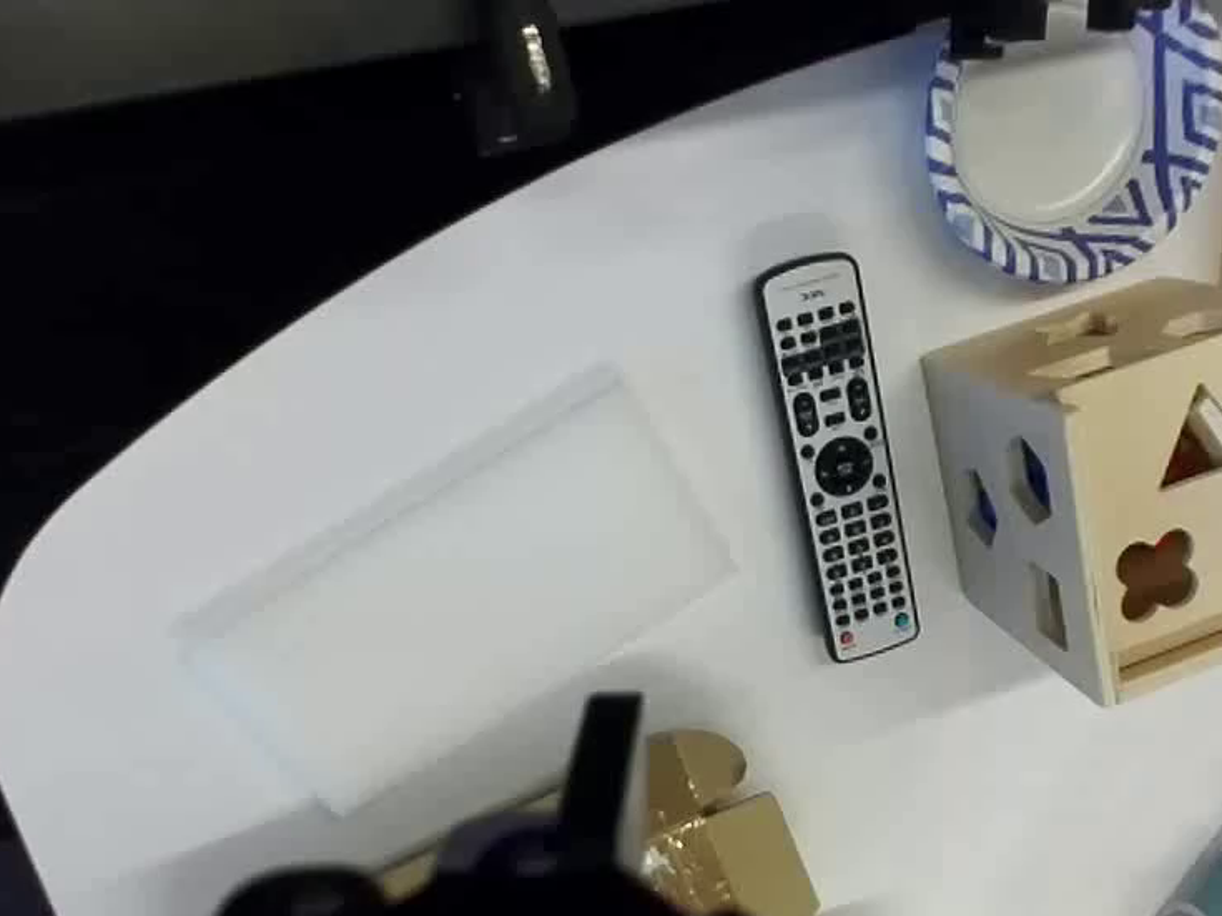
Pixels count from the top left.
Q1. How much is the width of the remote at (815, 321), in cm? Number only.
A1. 4.9

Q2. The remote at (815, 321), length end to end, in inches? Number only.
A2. 8.0

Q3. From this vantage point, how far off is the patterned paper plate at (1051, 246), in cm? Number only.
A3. 58.2

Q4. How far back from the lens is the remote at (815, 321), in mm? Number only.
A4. 566

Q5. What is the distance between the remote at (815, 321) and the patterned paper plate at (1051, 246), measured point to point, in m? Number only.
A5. 0.121

